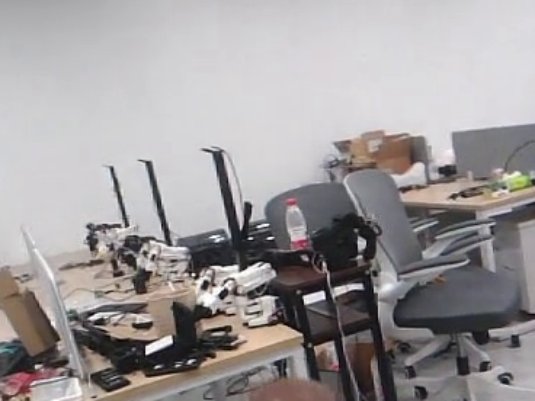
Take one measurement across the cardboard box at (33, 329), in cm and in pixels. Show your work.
True size ≈ 19.6 cm
Endpoints: (13, 295), (46, 350)
Size in pixels = sqrt((46 - 13)^2 + (350 - 295)^2) = 64 px
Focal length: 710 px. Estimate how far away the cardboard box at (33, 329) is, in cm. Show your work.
Distance from the camera = focal length * true size / size in pixels = 710 * 19.6 / 64 = 217.4 cm
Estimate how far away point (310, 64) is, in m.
4.691
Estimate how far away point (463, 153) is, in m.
4.237
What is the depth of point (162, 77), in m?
4.343
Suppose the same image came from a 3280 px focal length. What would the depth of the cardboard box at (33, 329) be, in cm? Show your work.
Distance from the camera = focal length * true size / size in pixels = 3280 * 19.6 / 64 = 1004.5 cm
